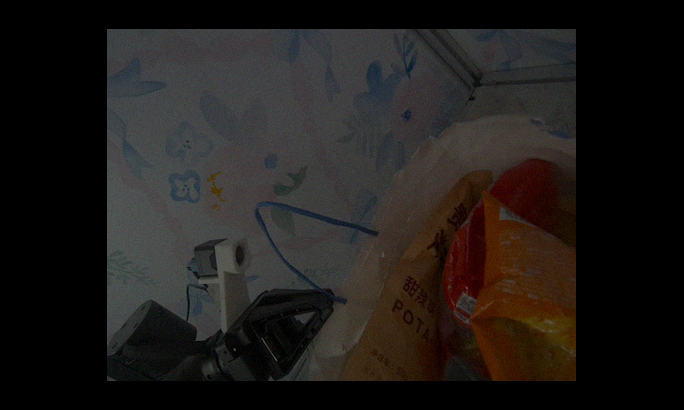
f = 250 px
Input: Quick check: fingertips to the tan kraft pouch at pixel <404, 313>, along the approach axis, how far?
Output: About 10.4 centimetres
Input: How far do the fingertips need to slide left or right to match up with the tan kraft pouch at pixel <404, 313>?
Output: Right: 6.5 centimetres
